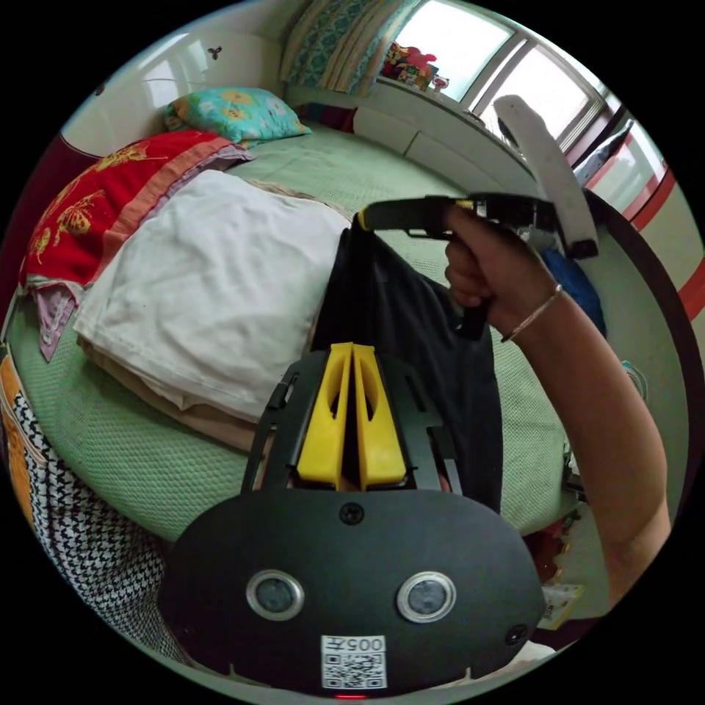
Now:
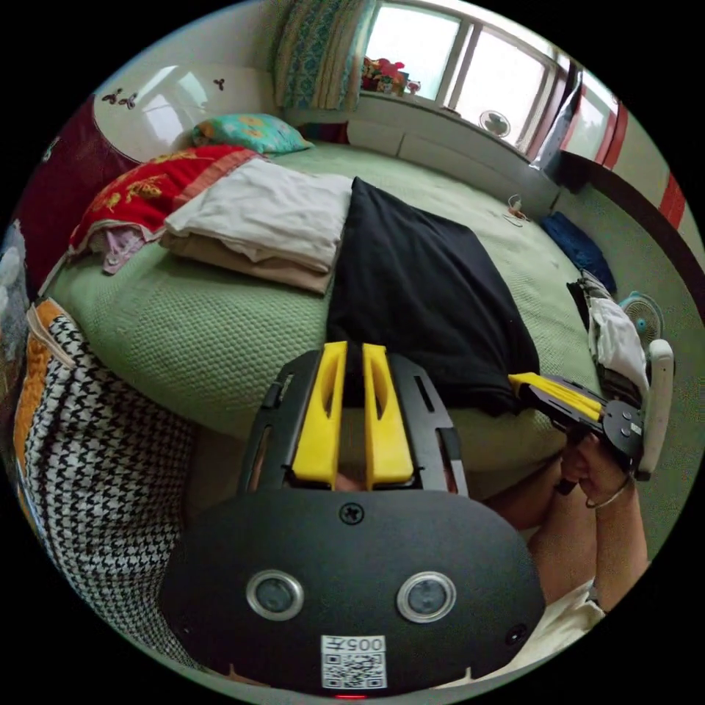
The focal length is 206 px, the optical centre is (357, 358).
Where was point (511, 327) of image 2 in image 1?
[486, 474]
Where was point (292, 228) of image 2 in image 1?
[225, 363]
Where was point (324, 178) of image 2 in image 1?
[300, 209]
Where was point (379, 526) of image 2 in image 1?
on the gripper
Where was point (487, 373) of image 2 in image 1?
hidden
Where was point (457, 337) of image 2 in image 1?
hidden
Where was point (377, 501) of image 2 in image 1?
on the gripper
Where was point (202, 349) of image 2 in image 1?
[158, 511]
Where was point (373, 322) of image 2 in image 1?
hidden
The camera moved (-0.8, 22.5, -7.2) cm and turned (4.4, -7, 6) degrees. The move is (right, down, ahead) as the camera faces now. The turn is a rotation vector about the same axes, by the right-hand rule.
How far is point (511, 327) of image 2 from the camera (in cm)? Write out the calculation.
Same point in image 1: (486, 474)
Lens distortion: too large to triangulate
Estimated depth ≈ 28.2 cm
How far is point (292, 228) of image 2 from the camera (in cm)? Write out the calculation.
Same point in image 1: (225, 363)
Lens distortion: too large to triangulate
Estimated depth ≈ 26.3 cm
